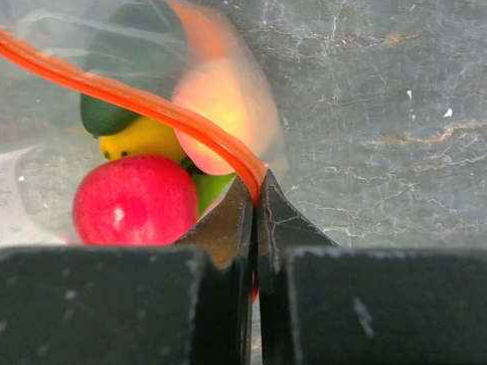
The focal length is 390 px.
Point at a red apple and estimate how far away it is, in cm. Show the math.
Location: (136, 200)
Endpoints: (73, 200), (196, 200)
Size in pixels = 196 - 73 = 123 px
Physical size ~ 7.4 cm
Distance from the camera = focal length * physical size / size in pixels = 390 * 7.4 / 123 = 23.5 cm
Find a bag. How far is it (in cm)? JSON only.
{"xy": [40, 95], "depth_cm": 35.4}
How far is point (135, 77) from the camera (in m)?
0.360
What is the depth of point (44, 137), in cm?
35.7
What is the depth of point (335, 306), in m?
0.031
